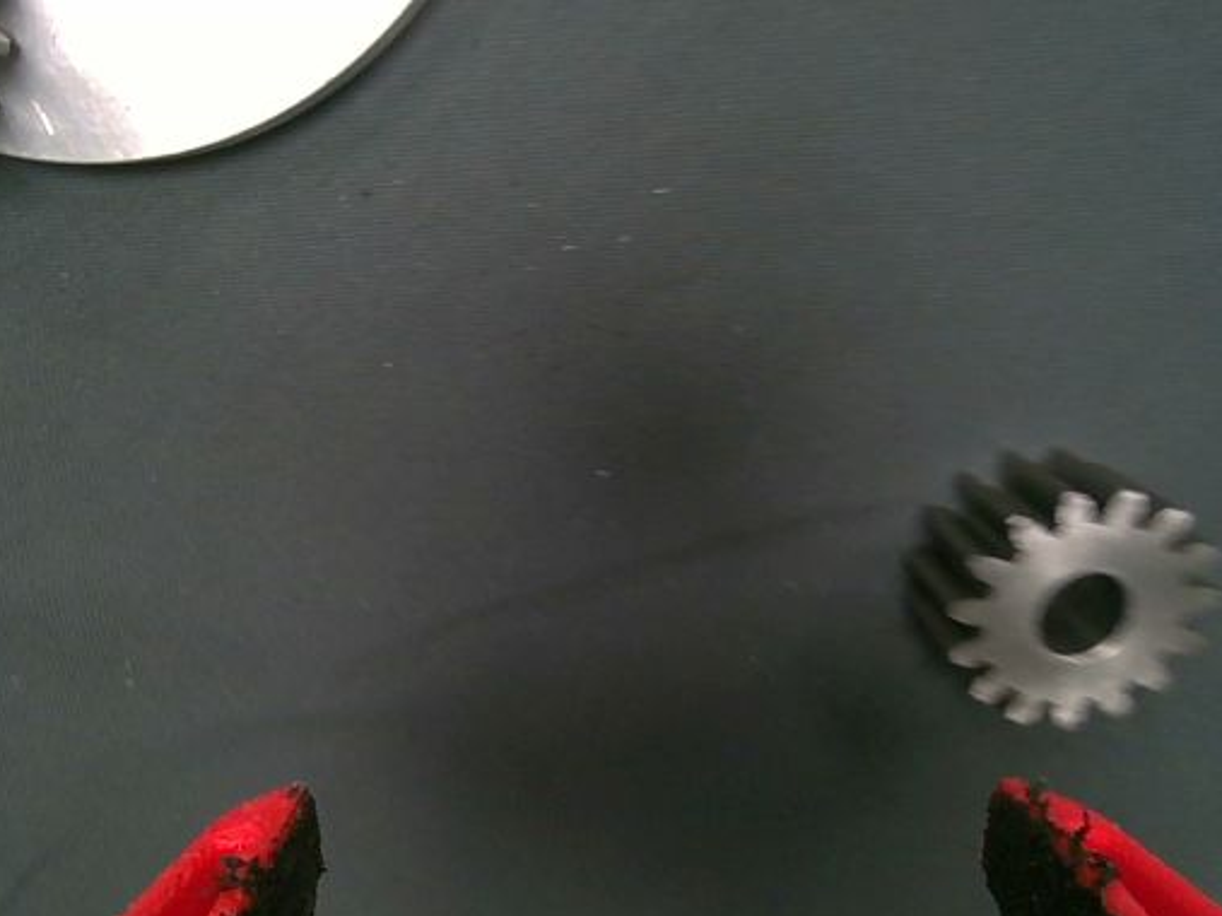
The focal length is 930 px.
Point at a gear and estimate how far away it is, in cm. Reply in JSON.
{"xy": [1061, 589], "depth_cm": 15.2}
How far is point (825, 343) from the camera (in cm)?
15.5
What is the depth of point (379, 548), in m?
0.17
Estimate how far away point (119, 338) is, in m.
0.15
